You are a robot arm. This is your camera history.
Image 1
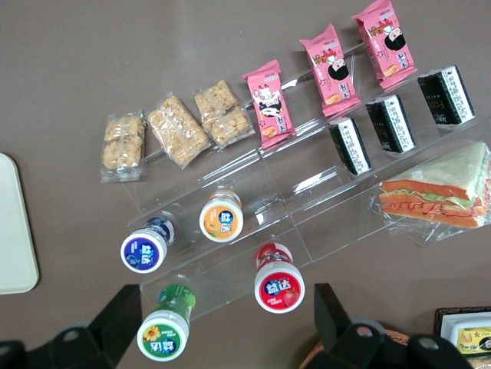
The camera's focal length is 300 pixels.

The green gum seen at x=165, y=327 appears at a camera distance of 32.5 cm.
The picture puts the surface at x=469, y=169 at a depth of 30.4 cm.
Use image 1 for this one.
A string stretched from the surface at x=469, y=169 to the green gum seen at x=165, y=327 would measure 36.6 cm.
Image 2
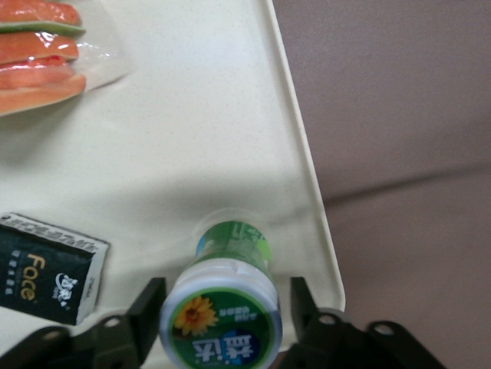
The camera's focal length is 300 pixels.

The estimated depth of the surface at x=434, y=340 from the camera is 22.0 cm.
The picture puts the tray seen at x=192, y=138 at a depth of 19.3 cm.
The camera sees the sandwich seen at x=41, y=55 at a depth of 15.7 cm.
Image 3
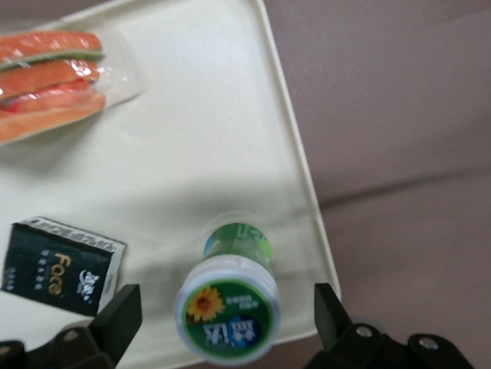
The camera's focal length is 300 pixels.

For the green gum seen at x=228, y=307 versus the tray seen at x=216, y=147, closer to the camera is the green gum.
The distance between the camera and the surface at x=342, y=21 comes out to 20.0 cm.
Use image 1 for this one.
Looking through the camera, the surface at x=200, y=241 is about 54.5 cm away.
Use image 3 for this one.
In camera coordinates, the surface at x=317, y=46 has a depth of 20.3 cm.
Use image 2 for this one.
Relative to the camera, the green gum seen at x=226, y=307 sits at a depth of 12.3 cm.
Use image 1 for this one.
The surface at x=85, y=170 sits 52.9 cm from the camera.
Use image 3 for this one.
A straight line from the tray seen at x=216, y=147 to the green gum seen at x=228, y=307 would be 11.3 cm long.
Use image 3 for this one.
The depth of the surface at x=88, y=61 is 19.6 cm.
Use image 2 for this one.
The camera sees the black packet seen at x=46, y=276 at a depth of 18.2 cm.
